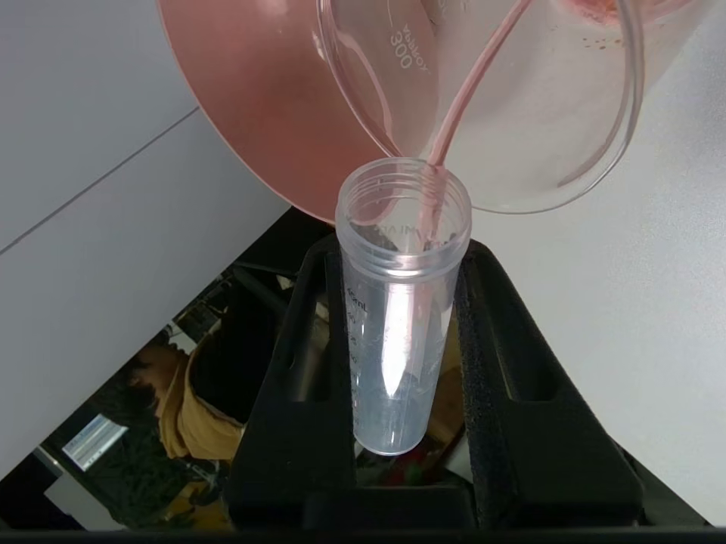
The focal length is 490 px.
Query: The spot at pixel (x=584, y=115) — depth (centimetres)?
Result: 21.9 cm.
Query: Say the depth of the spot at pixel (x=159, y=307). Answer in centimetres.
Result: 65.3 cm.
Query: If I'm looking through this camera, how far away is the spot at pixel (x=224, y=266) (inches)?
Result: 29.5 in.
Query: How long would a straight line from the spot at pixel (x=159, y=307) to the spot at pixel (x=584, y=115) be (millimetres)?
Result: 585 mm.
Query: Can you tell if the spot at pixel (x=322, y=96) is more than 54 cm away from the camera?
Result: Nope.
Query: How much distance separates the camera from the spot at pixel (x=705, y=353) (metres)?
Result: 0.269 m.
